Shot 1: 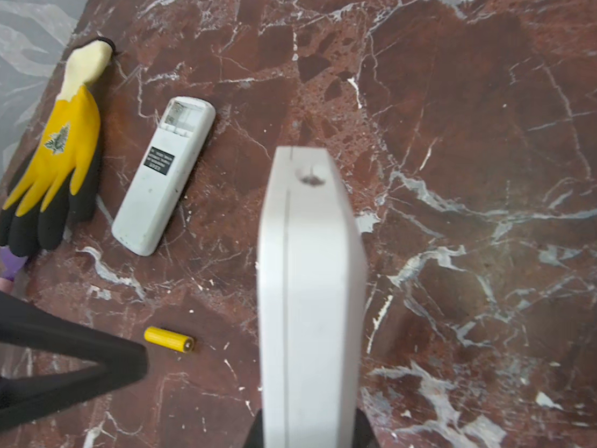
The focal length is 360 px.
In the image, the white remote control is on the left.
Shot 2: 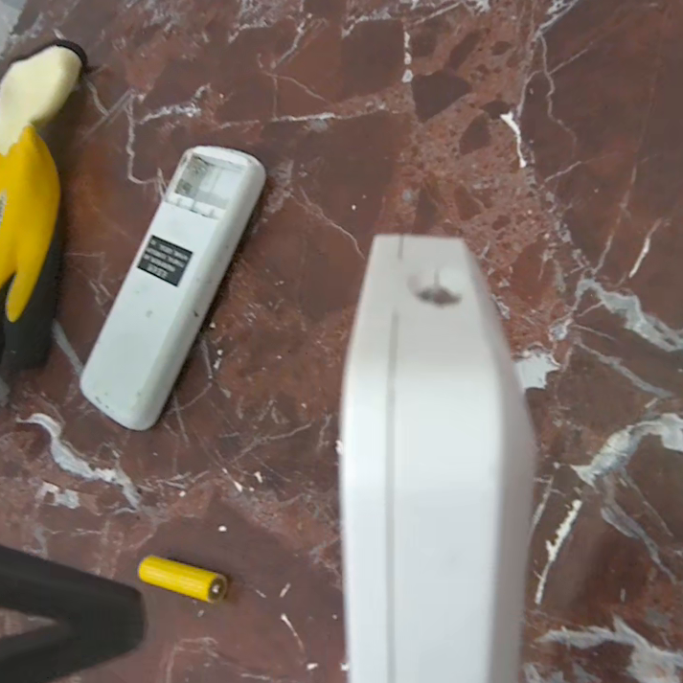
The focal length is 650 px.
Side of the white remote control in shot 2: left.
